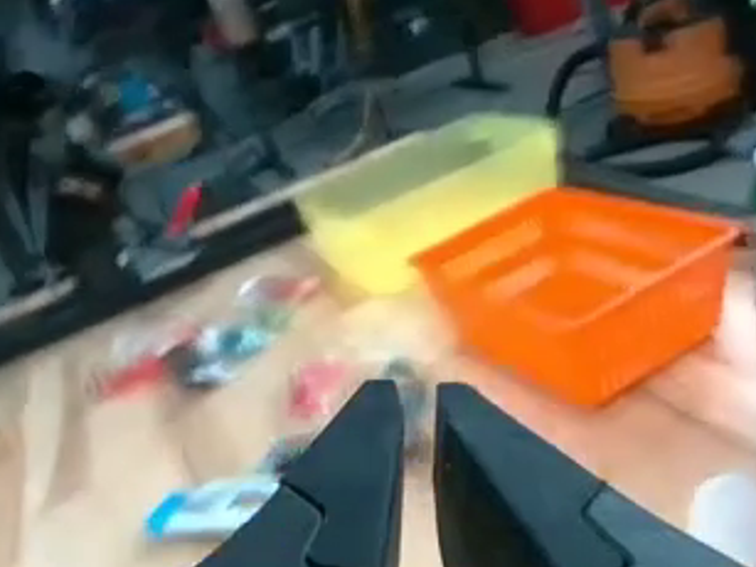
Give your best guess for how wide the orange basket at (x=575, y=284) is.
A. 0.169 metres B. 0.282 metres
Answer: A.
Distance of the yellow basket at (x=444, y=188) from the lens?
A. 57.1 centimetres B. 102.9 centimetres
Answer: A.
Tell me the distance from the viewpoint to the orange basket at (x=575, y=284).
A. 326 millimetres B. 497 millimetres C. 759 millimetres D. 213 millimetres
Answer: B.
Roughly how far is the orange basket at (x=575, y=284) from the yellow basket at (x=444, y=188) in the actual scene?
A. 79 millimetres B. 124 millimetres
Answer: B.
